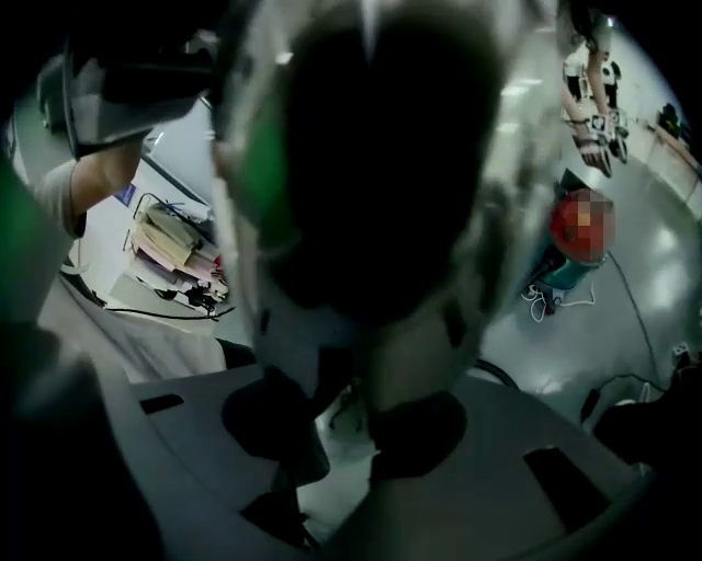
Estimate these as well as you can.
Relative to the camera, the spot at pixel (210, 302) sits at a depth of 1.98 m.
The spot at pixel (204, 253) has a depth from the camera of 1.61 m.
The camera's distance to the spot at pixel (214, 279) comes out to 1.72 m.
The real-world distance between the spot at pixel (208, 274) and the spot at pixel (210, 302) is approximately 0.65 m.
